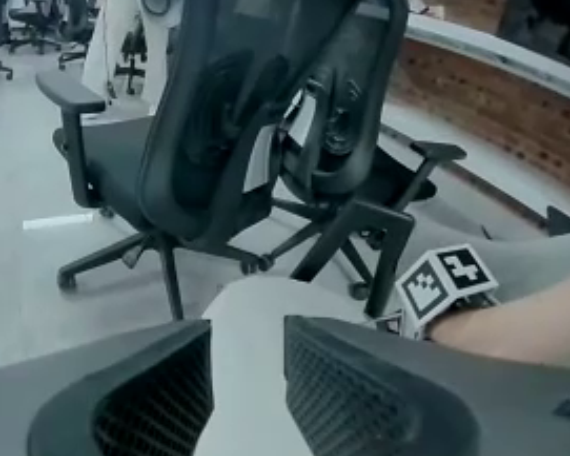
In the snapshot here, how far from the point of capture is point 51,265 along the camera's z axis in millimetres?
892

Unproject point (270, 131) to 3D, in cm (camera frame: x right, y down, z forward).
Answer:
(-3.0, -20.9, 66.4)

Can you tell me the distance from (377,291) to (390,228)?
0.13 metres

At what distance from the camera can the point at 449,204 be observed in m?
1.78

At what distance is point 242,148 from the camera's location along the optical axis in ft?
2.08

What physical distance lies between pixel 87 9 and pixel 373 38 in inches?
116.04

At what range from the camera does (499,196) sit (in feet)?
5.47

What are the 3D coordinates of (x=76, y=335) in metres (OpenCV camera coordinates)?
(-0.559, 0.315, 0.765)

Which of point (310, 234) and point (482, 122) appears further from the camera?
point (482, 122)

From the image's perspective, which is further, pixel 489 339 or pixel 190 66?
pixel 190 66

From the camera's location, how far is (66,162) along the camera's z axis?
1.32 m

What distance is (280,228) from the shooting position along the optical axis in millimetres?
1461

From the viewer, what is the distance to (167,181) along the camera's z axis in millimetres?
577

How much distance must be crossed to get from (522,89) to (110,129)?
1908 millimetres

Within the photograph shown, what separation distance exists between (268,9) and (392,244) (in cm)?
46.0

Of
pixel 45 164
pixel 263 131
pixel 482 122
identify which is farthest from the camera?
pixel 482 122

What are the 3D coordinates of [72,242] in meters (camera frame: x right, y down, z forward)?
(-0.747, 0.075, 0.992)

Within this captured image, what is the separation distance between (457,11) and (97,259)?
2154mm

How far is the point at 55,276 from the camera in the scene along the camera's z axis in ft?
2.85

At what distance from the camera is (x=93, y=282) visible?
906mm

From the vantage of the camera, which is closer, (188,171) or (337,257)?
(188,171)

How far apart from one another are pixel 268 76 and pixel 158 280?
0.72 meters

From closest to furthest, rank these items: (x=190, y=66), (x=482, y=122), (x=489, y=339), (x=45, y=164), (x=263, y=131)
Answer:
(x=489, y=339)
(x=190, y=66)
(x=263, y=131)
(x=45, y=164)
(x=482, y=122)
